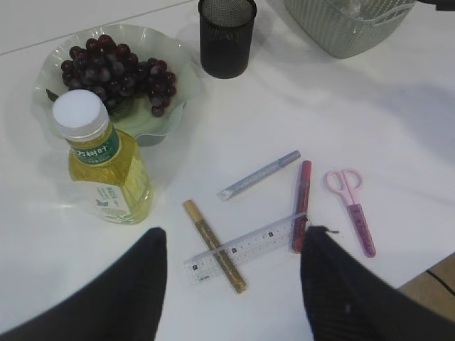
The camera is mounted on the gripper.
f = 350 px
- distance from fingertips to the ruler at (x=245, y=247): 32.6 centimetres
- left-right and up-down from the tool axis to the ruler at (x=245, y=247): 1.8 centimetres to the right, 18.8 centimetres down
